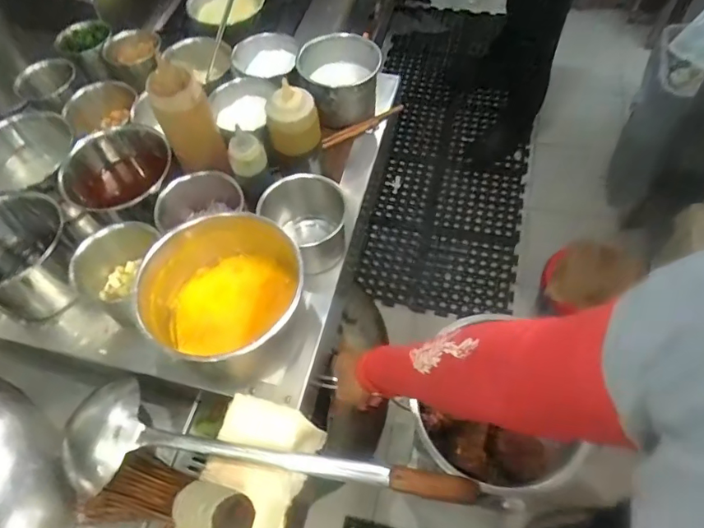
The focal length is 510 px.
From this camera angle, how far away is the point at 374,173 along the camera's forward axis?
1755 millimetres

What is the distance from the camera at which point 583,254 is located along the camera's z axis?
1.29m

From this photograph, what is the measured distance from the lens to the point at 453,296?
157.3 centimetres

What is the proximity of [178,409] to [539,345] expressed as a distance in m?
0.50

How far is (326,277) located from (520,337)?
1.111 ft

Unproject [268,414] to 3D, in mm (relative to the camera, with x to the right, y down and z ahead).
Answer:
(-101, 183, 613)

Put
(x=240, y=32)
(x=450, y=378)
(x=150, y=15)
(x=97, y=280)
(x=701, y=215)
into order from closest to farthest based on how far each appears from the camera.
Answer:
(x=450, y=378) < (x=97, y=280) < (x=240, y=32) < (x=150, y=15) < (x=701, y=215)

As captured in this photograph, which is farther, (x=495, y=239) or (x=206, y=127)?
(x=495, y=239)

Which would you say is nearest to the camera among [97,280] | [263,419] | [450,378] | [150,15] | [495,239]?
[450,378]

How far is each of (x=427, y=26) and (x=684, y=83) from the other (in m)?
1.00

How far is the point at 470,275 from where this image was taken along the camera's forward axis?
1.61 meters

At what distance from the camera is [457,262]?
163.5 cm

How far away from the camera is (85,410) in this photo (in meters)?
0.64

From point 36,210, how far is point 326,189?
1.312ft

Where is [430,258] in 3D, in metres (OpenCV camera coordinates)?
(0.256, -0.017, 1.650)

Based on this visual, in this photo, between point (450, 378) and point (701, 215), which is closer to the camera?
point (450, 378)

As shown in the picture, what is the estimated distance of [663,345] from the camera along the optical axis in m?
0.25

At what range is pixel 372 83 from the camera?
820mm

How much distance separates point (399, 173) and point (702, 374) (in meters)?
1.61

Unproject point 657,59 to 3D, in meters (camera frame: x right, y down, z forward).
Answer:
(0.911, -0.610, 1.510)

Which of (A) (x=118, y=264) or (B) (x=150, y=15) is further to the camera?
(B) (x=150, y=15)

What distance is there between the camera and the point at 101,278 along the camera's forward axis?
2.394ft

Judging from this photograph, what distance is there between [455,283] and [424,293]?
0.10 m
